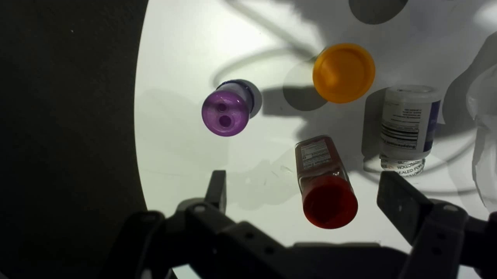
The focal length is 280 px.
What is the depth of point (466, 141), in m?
0.308
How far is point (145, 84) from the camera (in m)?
0.326
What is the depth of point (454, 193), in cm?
33.3
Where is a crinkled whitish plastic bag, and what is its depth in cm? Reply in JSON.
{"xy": [482, 92], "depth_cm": 28.5}
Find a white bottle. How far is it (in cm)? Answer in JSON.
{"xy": [411, 105], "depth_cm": 25.5}
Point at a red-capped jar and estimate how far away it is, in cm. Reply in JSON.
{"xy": [328, 197], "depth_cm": 23.3}
